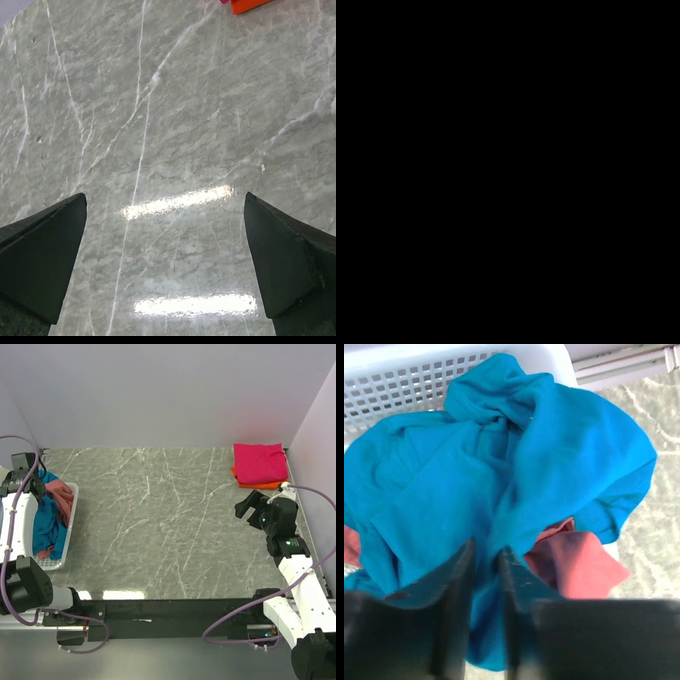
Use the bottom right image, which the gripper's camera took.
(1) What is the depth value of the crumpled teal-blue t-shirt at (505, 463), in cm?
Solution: approx. 23.9 cm
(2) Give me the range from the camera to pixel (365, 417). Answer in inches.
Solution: approx. 10.4 in
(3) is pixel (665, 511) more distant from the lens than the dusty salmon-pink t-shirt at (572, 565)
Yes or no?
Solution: yes
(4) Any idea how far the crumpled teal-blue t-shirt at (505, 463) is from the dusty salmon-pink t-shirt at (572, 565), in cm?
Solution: approx. 10.5 cm
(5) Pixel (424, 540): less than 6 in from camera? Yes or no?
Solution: no
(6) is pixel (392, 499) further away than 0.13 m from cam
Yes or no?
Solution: yes
